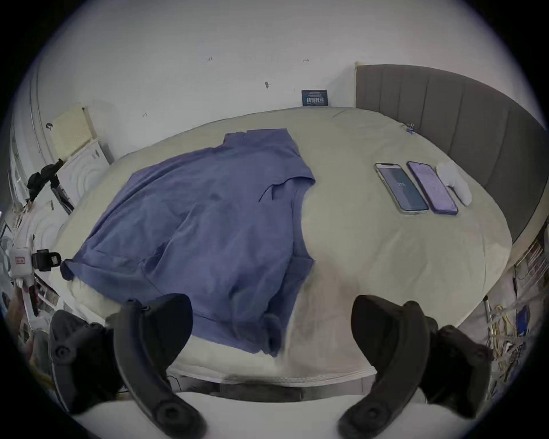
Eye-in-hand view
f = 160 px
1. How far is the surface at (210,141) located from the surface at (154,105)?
about 89.5 centimeters
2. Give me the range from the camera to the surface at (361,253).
about 18.2 centimeters
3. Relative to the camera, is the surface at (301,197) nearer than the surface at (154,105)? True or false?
true
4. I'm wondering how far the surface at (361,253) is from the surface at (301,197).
about 12.4 centimeters
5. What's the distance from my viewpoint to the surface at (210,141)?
about 53.6 centimeters
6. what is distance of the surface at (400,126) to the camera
about 41.1 centimeters
